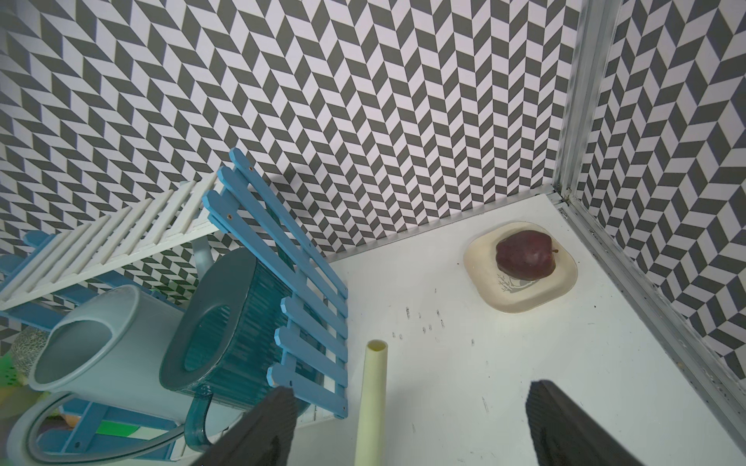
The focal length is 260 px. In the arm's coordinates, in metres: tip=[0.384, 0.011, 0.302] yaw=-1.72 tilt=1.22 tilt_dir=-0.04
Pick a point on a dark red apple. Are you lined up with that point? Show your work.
Dark red apple: at (525, 254)
Where the gripper would land if it went straight down: (456, 462)
Error right in the picture ≈ 0.139 m
Error up in the picture ≈ 0.213 m
Picture right, in the arm's axes = (cos(yaw), sin(yaw)) = (cos(-1.72), sin(-1.72)) = (-0.149, -0.989)
Picture up, in the arm's axes = (-sin(yaw), cos(yaw)) = (0.989, -0.149)
Move = error right × picture right + error up × picture up = 0.139 × (-0.149, -0.989) + 0.213 × (0.989, -0.149) = (0.190, -0.169) m
New position = tip + move = (0.384, 0.011) + (0.190, -0.169) = (0.574, -0.158) m
Distance to move = √(0.190² + (-0.169)²) = 0.254 m
Lined up (within 0.02 m)? 0.254 ≥ 0.02, so no
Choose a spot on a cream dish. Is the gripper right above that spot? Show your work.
Cream dish: at (480, 250)
Where the gripper would land if it went straight down: (456, 462)
Error right in the picture ≈ 0.091 m
Error up in the picture ≈ 0.275 m
Picture right, in the arm's axes = (cos(yaw), sin(yaw)) = (cos(-1.72), sin(-1.72)) = (-0.149, -0.989)
Picture up, in the arm's axes = (-sin(yaw), cos(yaw)) = (0.989, -0.149)
Move = error right × picture right + error up × picture up = 0.091 × (-0.149, -0.989) + 0.275 × (0.989, -0.149) = (0.258, -0.131) m
New position = tip + move = (0.384, 0.011) + (0.258, -0.131) = (0.642, -0.120) m
Distance to move = √(0.258² + (-0.131)²) = 0.289 m
Lined up (within 0.02 m)? 0.289 ≥ 0.02, so no
